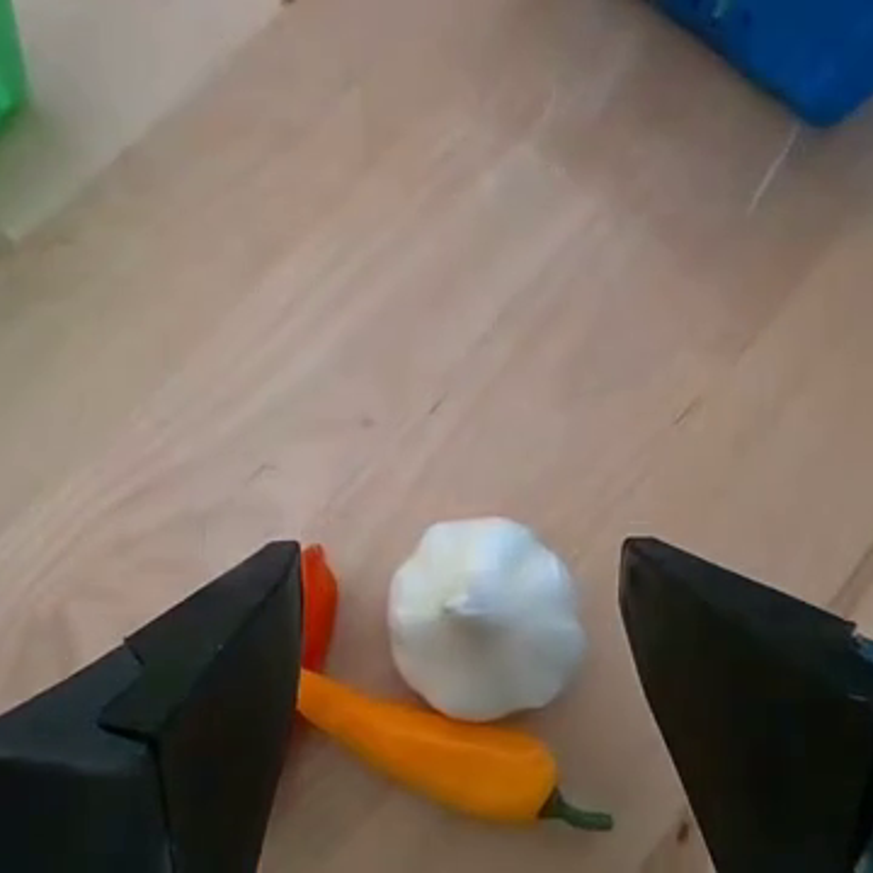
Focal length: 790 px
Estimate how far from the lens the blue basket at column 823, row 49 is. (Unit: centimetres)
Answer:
The blue basket at column 823, row 49 sits about 17.4 cm away.
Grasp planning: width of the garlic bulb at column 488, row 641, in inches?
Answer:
About 1.4 in, judging by the image.
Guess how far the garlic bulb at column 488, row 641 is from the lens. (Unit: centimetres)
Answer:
13.6 cm.
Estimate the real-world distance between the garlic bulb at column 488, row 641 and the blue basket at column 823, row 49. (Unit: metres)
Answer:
approx 0.151 m
